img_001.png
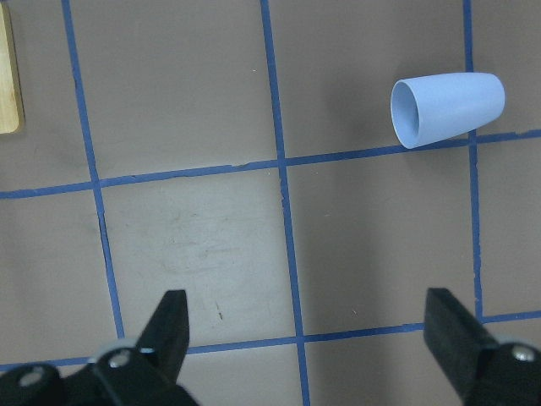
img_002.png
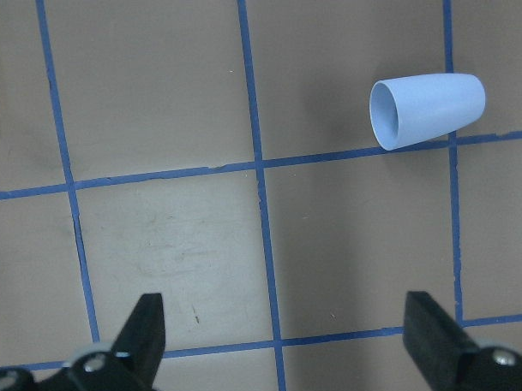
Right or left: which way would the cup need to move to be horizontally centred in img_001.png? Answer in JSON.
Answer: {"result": "left"}
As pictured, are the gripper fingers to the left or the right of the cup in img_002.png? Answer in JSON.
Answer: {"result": "left"}
